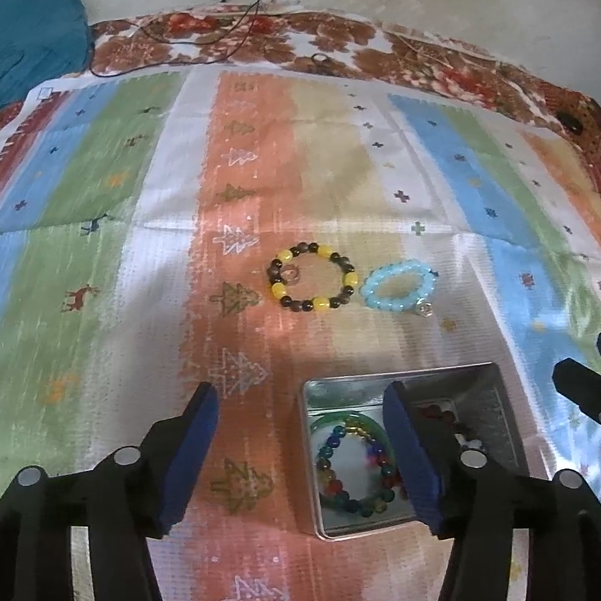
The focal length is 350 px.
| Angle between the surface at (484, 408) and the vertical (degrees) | 3 |
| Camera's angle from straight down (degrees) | 34 |
